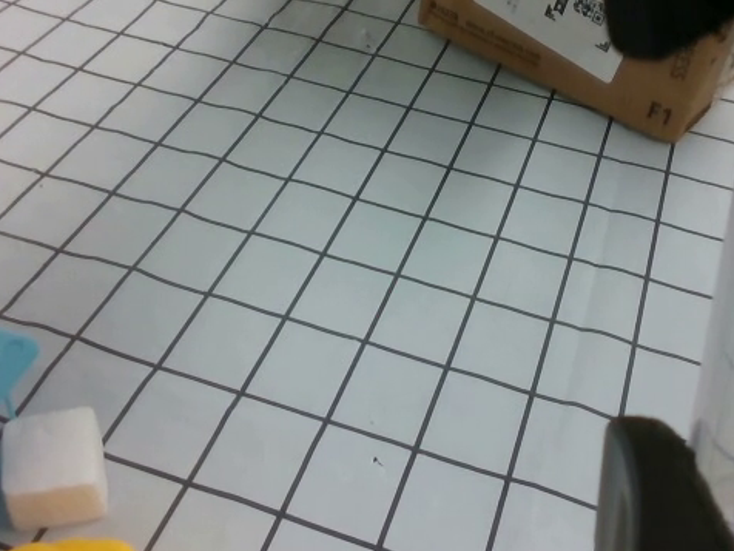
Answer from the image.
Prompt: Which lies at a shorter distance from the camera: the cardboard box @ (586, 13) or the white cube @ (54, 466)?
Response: It looks like the white cube is nearer.

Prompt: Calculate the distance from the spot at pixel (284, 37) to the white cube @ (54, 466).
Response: Around 385 mm, point to point.

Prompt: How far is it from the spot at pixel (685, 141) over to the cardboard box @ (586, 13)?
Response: About 105 mm, straight-line.

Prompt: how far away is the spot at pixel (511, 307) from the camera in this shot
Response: 460 mm, roughly.

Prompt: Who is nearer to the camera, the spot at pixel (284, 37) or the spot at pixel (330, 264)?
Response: Pretty sure it's the spot at pixel (330, 264).

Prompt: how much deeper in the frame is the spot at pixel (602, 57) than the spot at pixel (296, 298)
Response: 95 mm behind.

